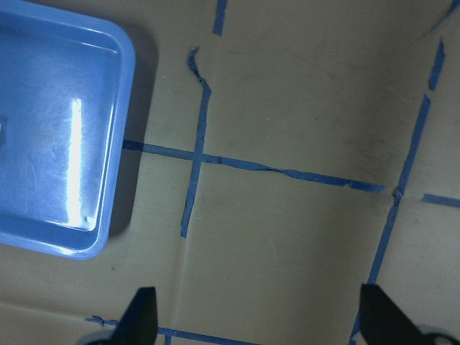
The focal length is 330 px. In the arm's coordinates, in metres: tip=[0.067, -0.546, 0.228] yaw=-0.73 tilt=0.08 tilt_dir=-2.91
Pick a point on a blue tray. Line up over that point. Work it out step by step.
Blue tray: pixel (67, 65)
Where the gripper would land: (251, 189)
Offset right in the image ≈ -0.203 m
Offset up in the image ≈ 0.144 m
Image right, in the arm's axes = (cos(yaw), sin(yaw)) = (cos(-0.73), sin(-0.73)) = (0.745, -0.667)
Image up, in the arm's axes = (-sin(yaw), cos(yaw)) = (0.667, 0.745)
Move = offset right × image right + offset up × image up = -0.203 × (0.745, -0.667) + 0.144 × (0.667, 0.745) = (-0.055, 0.243) m
New position = tip + move = (0.067, -0.546) + (-0.055, 0.243) = (0.012, -0.303) m
Distance to move = √((-0.055)² + 0.243²) = 0.249 m
Lined up to begin with (within 0.02 m)? 0.249 ≥ 0.02, so no
